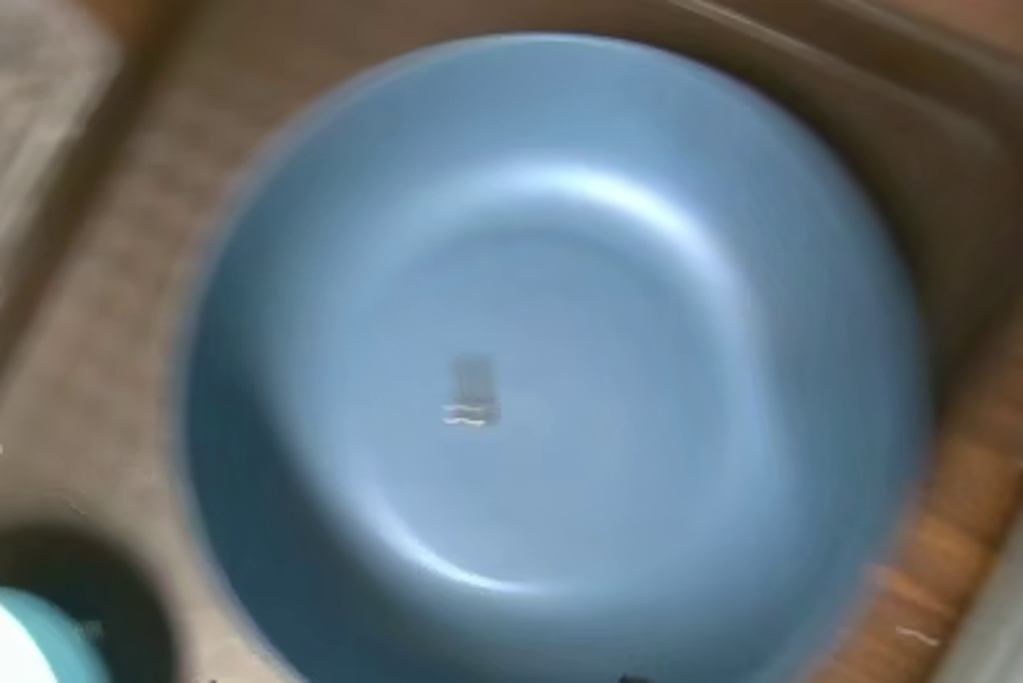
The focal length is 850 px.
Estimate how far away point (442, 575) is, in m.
0.278
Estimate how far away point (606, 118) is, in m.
0.244
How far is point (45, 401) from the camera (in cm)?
31.6
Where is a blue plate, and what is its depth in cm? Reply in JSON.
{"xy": [549, 372], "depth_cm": 27.2}
